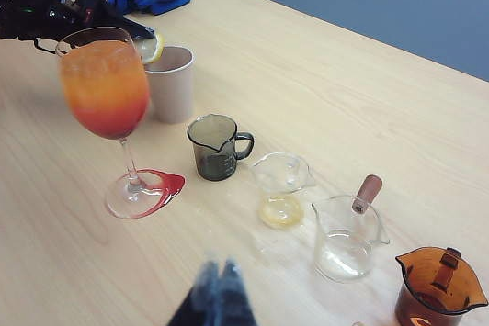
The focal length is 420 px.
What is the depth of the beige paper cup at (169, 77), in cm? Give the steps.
Actual size ~ 10.9 cm
Opposite edges: (169, 46), (169, 122)
Apparent size = 122 - 46 = 76 px
Distance from the camera = focal length * actual size / apparent size = 420 * 10.9 / 76 = 60.2 cm
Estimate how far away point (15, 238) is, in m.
0.452
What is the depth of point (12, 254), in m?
0.435
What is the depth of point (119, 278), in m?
0.410
